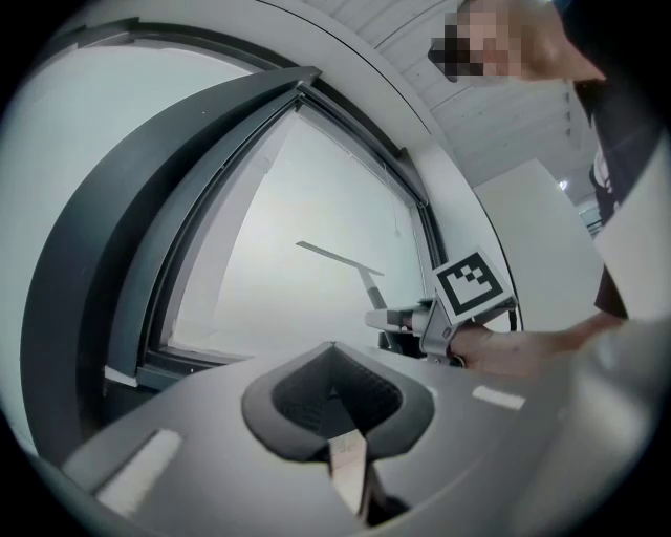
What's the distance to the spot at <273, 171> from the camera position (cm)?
30.2 cm
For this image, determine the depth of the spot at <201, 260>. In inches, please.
7.0 in
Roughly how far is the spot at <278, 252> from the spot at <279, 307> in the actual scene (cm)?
9.4 cm
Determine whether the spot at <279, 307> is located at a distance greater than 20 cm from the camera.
yes
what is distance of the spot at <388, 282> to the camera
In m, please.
0.457 m
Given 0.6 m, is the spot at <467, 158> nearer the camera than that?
no
